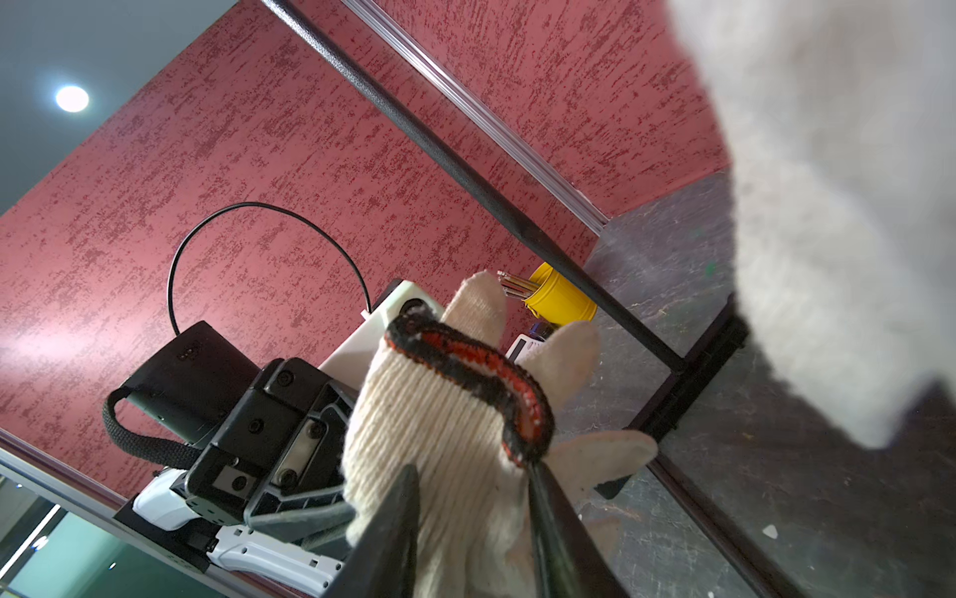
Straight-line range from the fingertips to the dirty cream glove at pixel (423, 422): 22mm.
